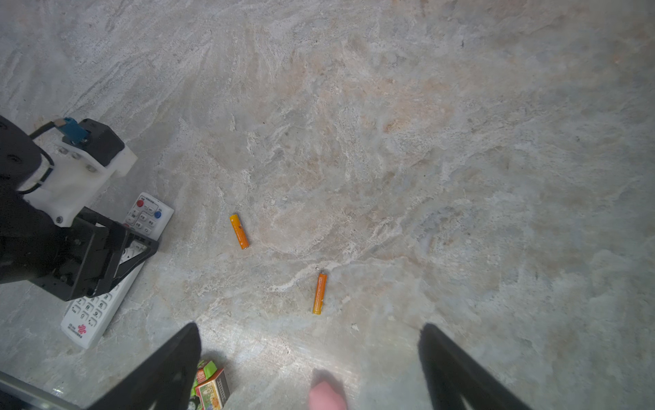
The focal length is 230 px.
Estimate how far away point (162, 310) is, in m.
0.295
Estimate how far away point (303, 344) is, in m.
0.269
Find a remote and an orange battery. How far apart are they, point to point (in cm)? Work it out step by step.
Remote: at (89, 313), depth ≈ 29.0 cm
Orange battery: at (235, 221), depth ≈ 29.3 cm
Gap in the image plane ≈ 21.3 cm
Depth gap = 29.3 − 29.0 = 0.3 cm
Distance = √(gap in the image plane² + depth gap²) = √(21.3² + 0.3²) = 21.3 cm
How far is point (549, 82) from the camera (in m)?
0.284
